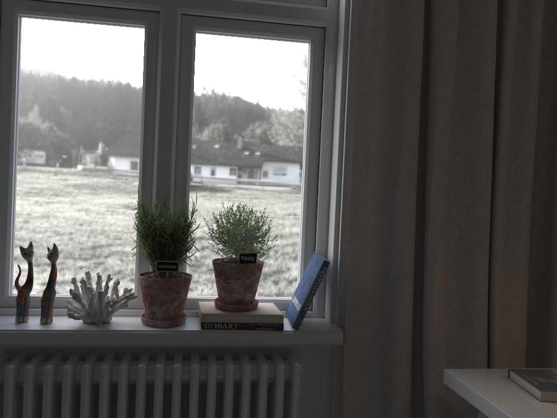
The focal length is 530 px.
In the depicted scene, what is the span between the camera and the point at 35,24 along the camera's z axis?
1.56 meters

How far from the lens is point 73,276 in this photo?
1608 millimetres

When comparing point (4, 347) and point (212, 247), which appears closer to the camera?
point (4, 347)

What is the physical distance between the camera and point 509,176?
5.21 feet

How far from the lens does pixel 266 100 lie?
1687 millimetres

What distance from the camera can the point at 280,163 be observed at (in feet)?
5.59

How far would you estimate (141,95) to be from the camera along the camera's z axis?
1620 millimetres

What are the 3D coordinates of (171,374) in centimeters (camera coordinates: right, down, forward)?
(-30, 46, 146)

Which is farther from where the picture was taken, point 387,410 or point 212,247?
point 212,247

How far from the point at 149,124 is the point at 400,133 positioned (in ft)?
2.47

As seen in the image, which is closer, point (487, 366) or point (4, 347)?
point (4, 347)

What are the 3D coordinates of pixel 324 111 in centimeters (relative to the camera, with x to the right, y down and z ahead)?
(15, -31, 167)

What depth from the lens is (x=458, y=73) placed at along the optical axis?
1563 millimetres

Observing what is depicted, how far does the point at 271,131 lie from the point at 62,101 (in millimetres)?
646

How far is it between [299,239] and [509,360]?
0.72 m

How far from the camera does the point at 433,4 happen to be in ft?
4.95

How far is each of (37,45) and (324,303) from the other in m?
1.19

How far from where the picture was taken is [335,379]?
162 cm

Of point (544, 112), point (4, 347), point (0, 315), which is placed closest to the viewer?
point (4, 347)

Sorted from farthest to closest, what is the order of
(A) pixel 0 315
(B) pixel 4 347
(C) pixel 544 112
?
(C) pixel 544 112
(A) pixel 0 315
(B) pixel 4 347

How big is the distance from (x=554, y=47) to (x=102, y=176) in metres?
1.45

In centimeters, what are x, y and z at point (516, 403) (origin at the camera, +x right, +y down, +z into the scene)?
(52, 43, 117)

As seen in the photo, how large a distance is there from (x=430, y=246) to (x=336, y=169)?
0.36 metres
